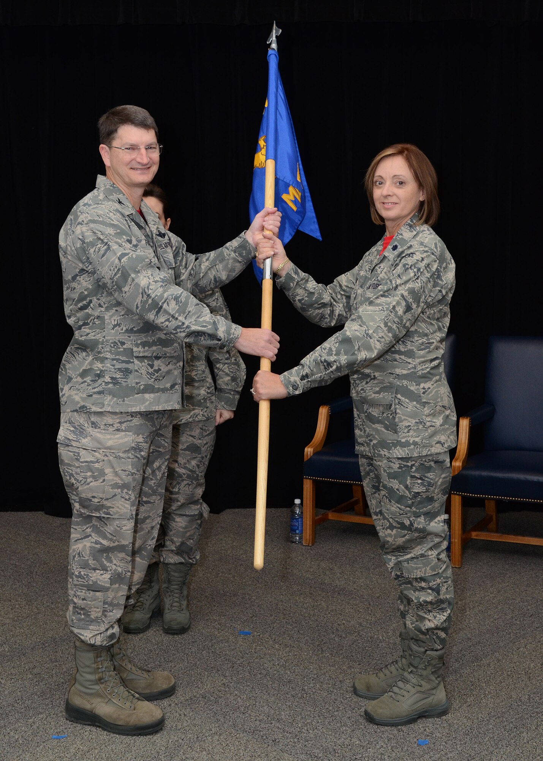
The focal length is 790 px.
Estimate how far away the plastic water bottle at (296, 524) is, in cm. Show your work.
Edge pixels: (296, 498), (296, 543)
Actual span ≈ 23.7 cm
Span in the image = 543 − 498 = 45 px
Distance = focal length × actual span / span in the image = 790 × 23.7 / 45 = 416.1 cm
